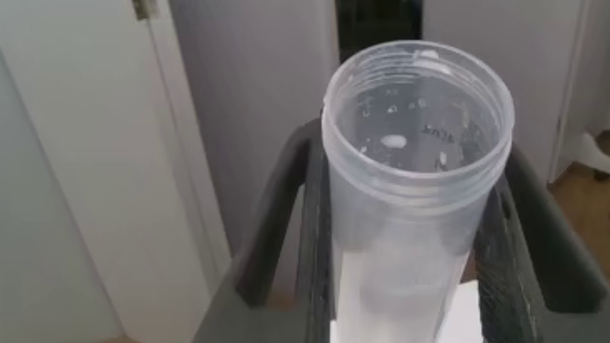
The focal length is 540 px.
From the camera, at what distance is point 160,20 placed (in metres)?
0.747

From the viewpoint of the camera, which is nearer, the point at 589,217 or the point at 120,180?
the point at 120,180

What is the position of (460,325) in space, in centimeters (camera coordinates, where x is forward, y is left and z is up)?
(44.7, -13.2, -13.0)

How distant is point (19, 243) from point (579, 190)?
5.007 feet

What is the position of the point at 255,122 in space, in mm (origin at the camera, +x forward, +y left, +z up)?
(1118, 97, 100)

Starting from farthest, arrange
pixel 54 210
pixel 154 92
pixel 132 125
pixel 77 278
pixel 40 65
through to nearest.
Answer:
pixel 77 278 → pixel 54 210 → pixel 40 65 → pixel 132 125 → pixel 154 92

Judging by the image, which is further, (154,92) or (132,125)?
(132,125)

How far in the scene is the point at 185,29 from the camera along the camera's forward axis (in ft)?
3.528

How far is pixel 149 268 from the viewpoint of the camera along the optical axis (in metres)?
1.110

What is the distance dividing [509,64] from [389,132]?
1.380 m

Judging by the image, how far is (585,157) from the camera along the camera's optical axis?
5.364 feet

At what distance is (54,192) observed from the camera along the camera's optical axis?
1149 mm

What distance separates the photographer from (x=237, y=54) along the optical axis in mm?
1041

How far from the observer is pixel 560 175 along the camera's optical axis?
5.538ft

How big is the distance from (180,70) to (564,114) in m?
1.108

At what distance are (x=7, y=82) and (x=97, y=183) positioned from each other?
23.7 centimetres

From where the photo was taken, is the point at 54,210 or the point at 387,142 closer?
the point at 387,142

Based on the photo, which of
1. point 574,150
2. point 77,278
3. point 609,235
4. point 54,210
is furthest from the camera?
point 574,150

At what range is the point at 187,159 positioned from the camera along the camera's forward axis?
0.867 m

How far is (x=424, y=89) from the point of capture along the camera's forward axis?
117 millimetres

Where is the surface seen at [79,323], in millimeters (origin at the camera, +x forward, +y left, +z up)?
(1347, 536, -365)

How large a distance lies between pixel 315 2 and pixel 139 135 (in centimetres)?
35.3

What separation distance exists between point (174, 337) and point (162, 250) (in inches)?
11.30
